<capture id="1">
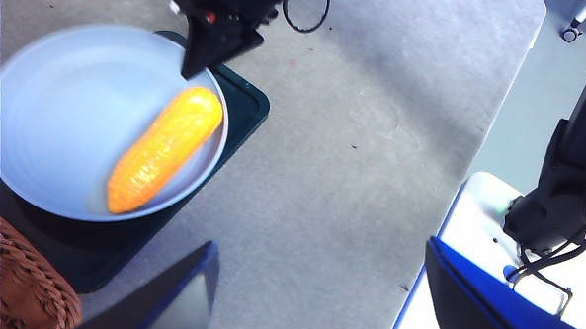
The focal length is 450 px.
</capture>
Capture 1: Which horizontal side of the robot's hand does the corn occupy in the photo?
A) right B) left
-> B
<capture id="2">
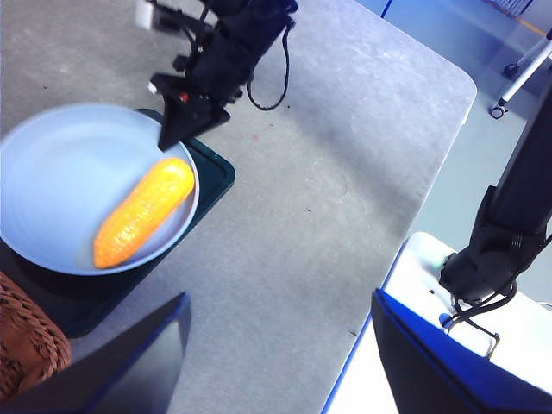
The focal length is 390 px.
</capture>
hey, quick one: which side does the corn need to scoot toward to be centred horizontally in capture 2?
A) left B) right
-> B
